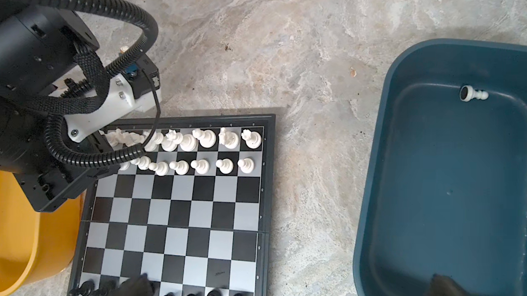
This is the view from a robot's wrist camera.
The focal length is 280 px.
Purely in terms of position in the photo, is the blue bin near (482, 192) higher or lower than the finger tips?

higher

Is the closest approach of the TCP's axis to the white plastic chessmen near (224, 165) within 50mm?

no

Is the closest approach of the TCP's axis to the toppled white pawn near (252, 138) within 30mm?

no

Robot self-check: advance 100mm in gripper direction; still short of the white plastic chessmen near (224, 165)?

yes

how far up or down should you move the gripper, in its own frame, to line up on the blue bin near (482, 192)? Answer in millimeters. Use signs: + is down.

94

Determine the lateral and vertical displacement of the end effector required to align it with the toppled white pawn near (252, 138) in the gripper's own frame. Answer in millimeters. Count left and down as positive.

[36, 65]

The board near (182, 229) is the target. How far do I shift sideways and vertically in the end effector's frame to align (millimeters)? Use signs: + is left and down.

[117, 154]

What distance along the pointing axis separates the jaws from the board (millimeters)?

183

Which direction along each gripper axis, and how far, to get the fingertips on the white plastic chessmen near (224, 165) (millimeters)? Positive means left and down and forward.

[67, 87, 206]

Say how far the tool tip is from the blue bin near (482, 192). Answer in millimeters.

278

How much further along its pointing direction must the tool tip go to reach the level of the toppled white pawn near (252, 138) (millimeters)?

223

